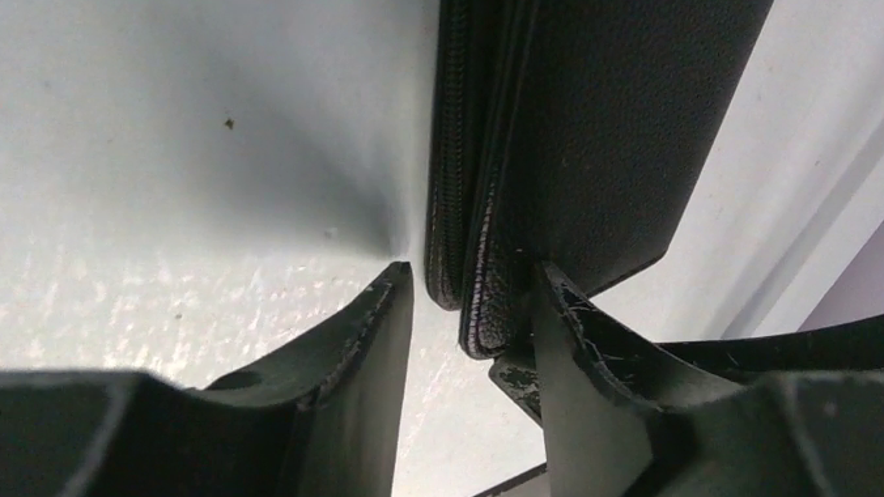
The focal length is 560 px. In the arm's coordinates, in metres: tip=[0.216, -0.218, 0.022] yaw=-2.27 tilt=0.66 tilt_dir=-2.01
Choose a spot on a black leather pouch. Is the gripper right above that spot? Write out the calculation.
Black leather pouch: pixel (599, 71)
Where the gripper would land: (471, 275)
Gap right in the image ≈ 0.042 m
Gap up in the image ≈ 0.045 m
Image right, in the arm's axes = (cos(yaw), sin(yaw)) = (cos(-2.27), sin(-2.27)) = (-0.644, -0.765)
Image up, in the arm's axes = (-sin(yaw), cos(yaw)) = (0.765, -0.644)
Move = gap right · image right + gap up · image up = 0.042 · (-0.644, -0.765) + 0.045 · (0.765, -0.644) = (0.007, -0.061) m
Goal = tip + move = (0.216, -0.218) + (0.007, -0.061) = (0.223, -0.279) m
Length of the move = √(0.007² + (-0.061)²) = 0.061 m
Lined up (within 0.02 m)? 0.061 ≥ 0.02, so no
